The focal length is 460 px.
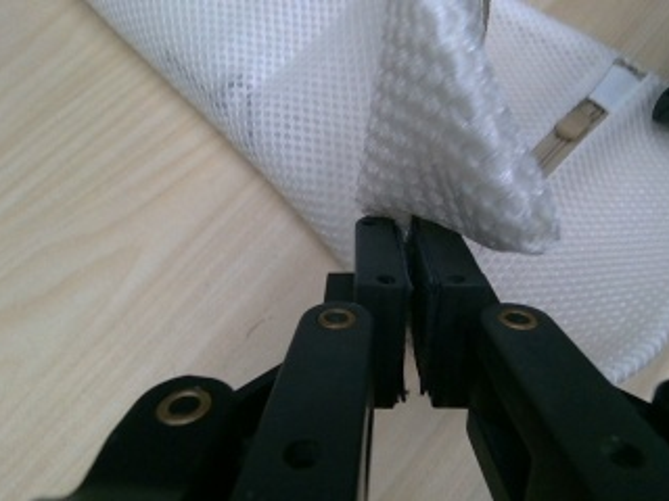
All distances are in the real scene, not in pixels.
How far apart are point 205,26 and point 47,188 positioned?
0.10 m

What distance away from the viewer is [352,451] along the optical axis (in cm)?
5.1

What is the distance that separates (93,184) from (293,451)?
0.18 m

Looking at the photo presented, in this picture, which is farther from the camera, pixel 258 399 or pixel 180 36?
pixel 180 36

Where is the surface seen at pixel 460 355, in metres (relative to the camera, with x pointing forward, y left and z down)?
(0.083, -0.024, 0.020)

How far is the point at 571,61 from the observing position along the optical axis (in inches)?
8.41

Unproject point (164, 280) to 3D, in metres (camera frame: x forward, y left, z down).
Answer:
(0.183, 0.066, 0.012)

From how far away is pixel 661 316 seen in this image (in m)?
0.17

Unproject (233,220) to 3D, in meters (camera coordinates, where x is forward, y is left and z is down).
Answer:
(0.192, 0.042, -0.013)

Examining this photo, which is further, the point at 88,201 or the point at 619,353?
the point at 88,201

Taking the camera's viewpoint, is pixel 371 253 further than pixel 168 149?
No

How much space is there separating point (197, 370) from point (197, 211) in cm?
6.5

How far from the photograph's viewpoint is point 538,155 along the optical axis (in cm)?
19.4

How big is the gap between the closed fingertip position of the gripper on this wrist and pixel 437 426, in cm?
7.8

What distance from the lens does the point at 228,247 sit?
18.7cm

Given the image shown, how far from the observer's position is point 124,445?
0.06 meters

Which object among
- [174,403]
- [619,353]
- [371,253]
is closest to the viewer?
[174,403]

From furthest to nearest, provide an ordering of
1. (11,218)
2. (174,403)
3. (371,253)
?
(11,218) > (371,253) > (174,403)

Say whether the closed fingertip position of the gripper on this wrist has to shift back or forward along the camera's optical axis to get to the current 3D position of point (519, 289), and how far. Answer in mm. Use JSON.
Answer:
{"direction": "forward", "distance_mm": 62}

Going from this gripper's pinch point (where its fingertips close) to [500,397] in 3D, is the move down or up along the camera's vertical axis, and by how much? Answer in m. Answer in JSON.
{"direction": "down", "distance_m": 0.020}

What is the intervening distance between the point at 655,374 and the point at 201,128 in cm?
21.3

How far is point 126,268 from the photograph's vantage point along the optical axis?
0.18 meters

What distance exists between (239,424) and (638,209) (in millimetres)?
190

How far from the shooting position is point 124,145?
20.8cm

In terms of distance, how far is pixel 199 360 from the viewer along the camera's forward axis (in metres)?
0.17

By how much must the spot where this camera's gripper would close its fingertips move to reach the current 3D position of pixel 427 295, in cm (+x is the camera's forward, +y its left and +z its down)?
(-2.6, 0.1, 0.6)

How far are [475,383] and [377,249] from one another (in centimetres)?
3.3
